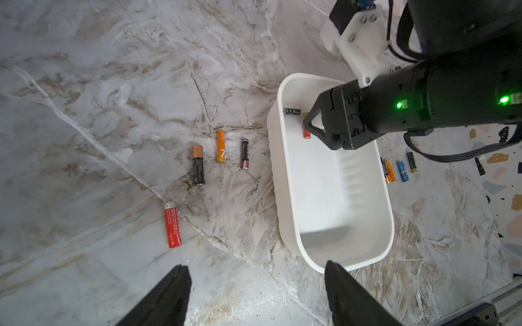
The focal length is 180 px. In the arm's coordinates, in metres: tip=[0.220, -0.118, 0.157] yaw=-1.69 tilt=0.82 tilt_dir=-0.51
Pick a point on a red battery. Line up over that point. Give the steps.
Red battery: pixel (173, 224)
Where the gripper would land: (212, 245)
Gap right in the picture ≈ -0.046 m
Gap up in the picture ≈ 0.024 m
Picture right, in the arm's axes = (cos(yaw), sin(yaw)) = (cos(-1.69), sin(-1.69)) = (-0.119, -0.993)
Picture up, in the arm's axes = (-sin(yaw), cos(yaw)) = (0.993, -0.119)
Move = gap right × picture right + gap up × picture up = -0.046 × (-0.119, -0.993) + 0.024 × (0.993, -0.119) = (0.029, 0.043) m
Target = tip + move = (0.220, -0.118) + (0.029, 0.043) = (0.249, -0.075) m
Distance to move = √(0.029² + 0.043²) = 0.052 m
Lined up already (within 0.02 m)? 0.052 ≥ 0.02, so no
